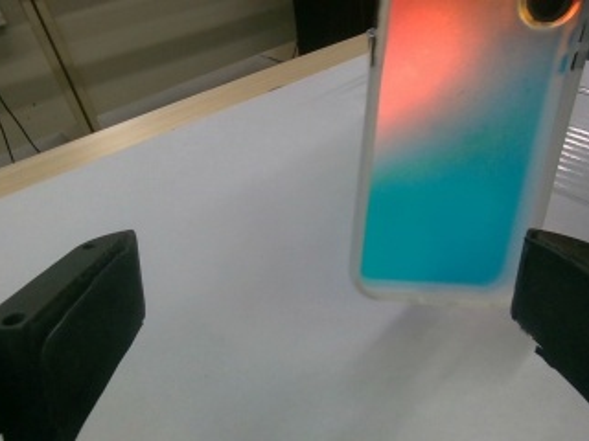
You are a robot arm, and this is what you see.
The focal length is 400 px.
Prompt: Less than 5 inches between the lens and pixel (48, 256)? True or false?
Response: false

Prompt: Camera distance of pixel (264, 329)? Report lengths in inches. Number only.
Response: 8.4

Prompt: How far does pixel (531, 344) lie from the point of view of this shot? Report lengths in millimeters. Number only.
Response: 199

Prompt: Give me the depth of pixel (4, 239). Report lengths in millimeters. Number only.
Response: 279

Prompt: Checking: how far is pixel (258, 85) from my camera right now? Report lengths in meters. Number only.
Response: 0.494

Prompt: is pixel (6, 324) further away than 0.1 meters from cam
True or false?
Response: false

